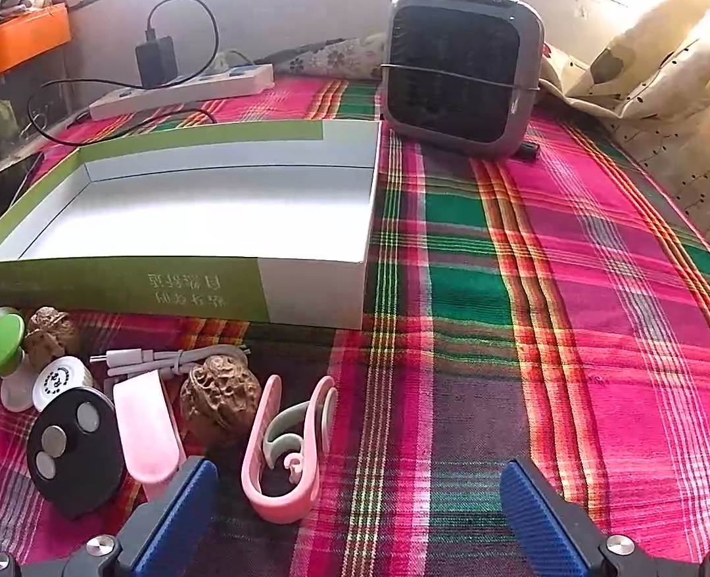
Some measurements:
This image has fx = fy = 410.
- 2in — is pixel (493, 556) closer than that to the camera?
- No
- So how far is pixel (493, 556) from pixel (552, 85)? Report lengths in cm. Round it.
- Straight line: 50cm.
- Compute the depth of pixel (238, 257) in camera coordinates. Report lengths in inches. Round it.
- Roughly 6in from the viewpoint.
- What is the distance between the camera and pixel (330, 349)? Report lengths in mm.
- It's 156mm away.
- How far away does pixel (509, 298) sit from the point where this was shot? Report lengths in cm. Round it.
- Somewhere near 18cm.
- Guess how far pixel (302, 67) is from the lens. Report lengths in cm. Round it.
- Roughly 49cm from the viewpoint.
